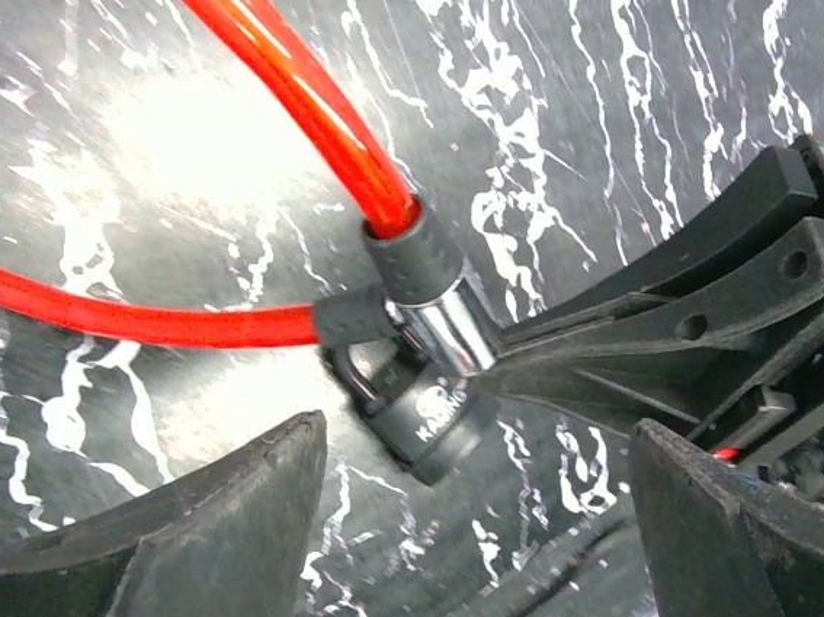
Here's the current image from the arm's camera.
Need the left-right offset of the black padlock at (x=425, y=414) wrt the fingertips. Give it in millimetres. Left 26 millimetres.
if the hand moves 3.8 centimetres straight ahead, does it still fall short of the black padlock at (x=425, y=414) Yep.
